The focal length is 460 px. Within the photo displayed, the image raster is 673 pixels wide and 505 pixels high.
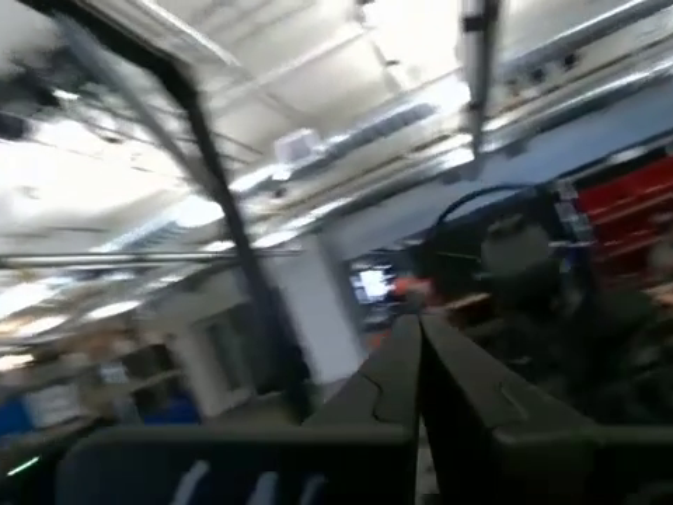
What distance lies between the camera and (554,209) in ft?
13.391

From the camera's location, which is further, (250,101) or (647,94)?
(647,94)

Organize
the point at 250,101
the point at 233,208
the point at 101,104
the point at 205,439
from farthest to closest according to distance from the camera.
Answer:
the point at 250,101 → the point at 101,104 → the point at 233,208 → the point at 205,439

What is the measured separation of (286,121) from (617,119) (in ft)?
9.648

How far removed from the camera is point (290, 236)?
490.3cm

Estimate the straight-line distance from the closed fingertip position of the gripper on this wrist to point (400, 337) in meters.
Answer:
0.019

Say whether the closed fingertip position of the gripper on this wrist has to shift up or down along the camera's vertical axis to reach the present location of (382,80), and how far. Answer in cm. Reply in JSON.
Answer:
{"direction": "up", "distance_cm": 128.7}

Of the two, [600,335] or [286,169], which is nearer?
[600,335]

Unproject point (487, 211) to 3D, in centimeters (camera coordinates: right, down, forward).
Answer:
(147.8, -40.4, 434.7)

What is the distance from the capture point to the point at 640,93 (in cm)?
383.1

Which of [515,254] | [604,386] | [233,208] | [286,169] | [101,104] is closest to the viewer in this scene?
[604,386]

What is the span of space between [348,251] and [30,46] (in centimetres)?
323.6

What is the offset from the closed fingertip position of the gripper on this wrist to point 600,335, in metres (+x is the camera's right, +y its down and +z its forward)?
(0.196, 0.049, 0.244)

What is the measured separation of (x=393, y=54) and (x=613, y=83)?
6.663 ft

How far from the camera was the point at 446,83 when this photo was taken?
3.427 metres

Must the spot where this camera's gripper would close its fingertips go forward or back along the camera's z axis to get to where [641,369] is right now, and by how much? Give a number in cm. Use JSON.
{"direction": "forward", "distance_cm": 23.9}

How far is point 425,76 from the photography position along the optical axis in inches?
134.18

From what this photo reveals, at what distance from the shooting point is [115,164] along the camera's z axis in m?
3.382

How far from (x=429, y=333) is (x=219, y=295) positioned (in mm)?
4627

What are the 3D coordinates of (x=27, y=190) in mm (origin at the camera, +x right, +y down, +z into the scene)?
(-2165, -438, 3347)

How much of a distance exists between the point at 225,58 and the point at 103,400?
2.463 metres

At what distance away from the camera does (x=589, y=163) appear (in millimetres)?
3980

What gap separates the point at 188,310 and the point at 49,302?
112.4 centimetres

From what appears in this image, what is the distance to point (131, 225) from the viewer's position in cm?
421.0

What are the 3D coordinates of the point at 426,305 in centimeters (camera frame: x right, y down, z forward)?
(64.0, 37.0, 316.1)

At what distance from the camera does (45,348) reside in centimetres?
304.5

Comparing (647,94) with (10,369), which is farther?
(647,94)
